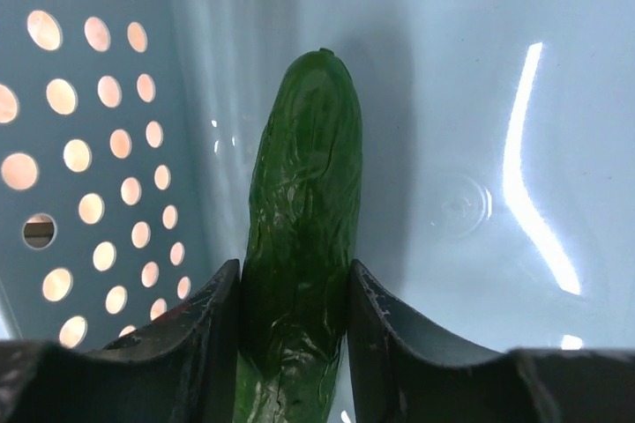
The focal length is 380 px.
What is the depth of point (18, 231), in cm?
8.7
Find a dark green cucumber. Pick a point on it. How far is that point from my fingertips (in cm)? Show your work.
Where the fingertips would meet: at (296, 266), depth ~ 14.9 cm
Dark green cucumber: at (305, 189), depth ~ 10.7 cm
Ahead = object depth - fingertip depth = 10.7 - 14.9 = -4.2 cm
Right of the fingertips ~ 0.4 cm
Down from the fingertips ~ -2.7 cm
Straight-line distance = sqrt(ahead**2 + right**2 + down**2) = sqrt((-4.2)**2 + 0.4**2 + (-2.7)**2) = 5.0 cm
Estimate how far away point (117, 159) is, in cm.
11.2
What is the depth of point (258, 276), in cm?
11.5
